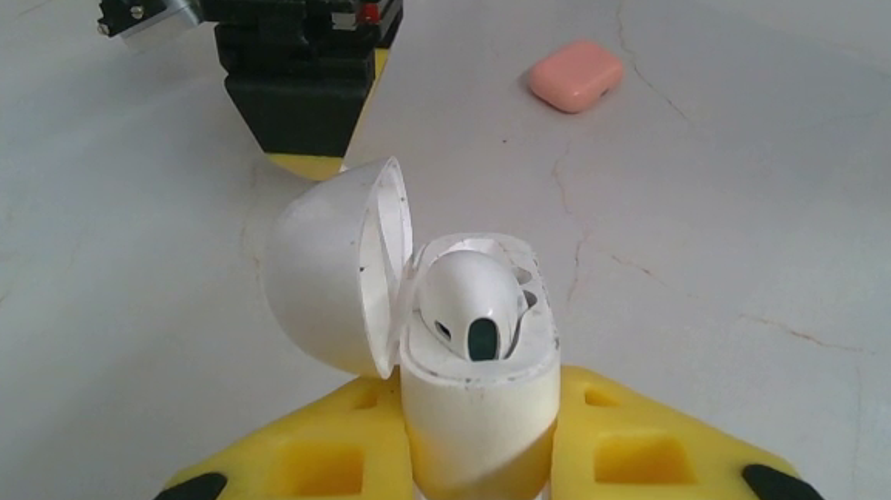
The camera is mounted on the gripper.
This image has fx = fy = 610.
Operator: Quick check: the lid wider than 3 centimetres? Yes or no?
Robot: no
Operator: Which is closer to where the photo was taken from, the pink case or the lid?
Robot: The lid is in front.
